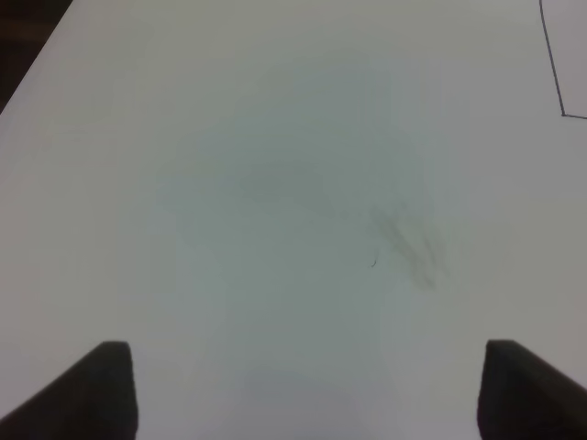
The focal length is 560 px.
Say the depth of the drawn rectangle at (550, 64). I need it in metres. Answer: 0.525
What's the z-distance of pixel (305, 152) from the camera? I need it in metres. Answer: 0.459
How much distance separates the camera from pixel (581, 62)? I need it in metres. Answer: 0.528
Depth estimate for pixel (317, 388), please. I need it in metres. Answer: 0.352
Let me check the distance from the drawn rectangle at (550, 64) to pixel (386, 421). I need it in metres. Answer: 0.372
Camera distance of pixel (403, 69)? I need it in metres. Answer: 0.518
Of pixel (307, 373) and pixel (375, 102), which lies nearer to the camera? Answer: pixel (307, 373)
